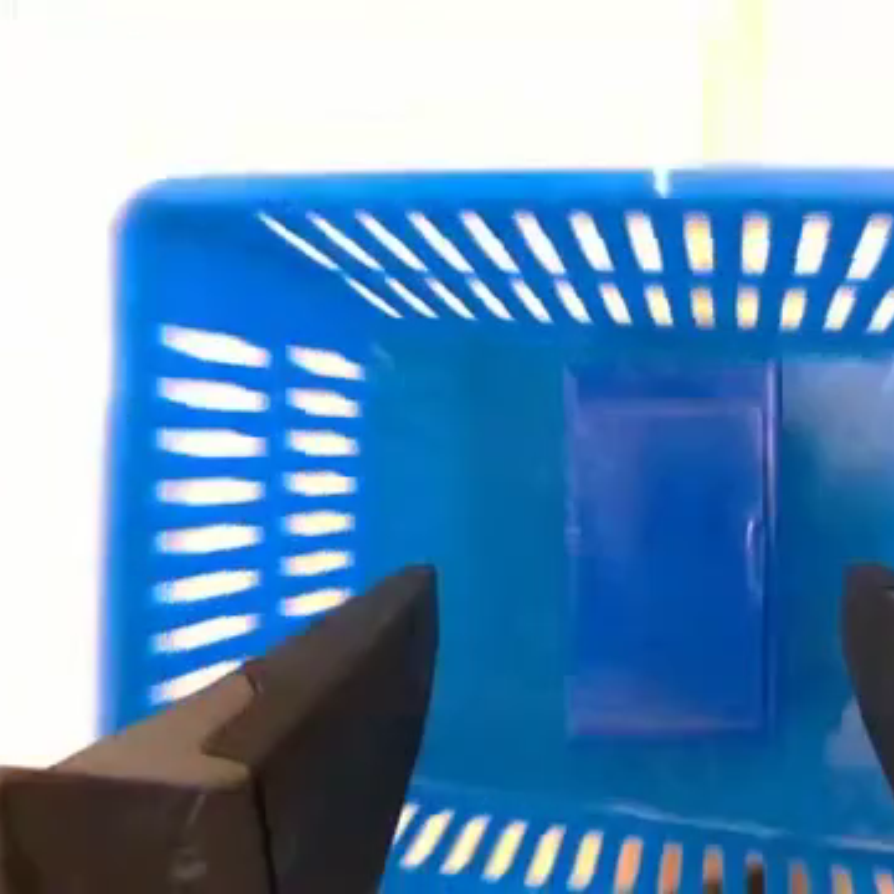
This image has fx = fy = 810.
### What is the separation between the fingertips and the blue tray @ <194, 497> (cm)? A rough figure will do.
7 cm

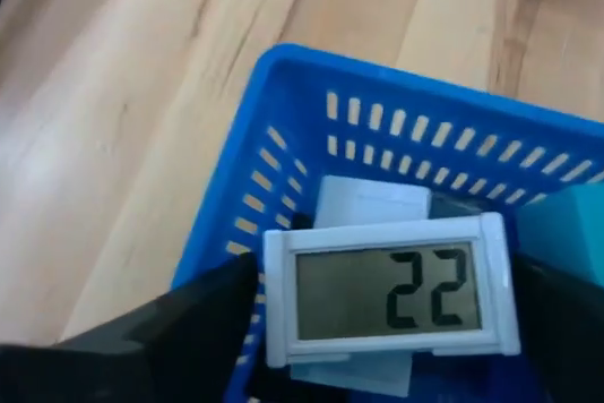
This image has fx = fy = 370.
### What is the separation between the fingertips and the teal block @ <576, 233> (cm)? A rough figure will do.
5 cm

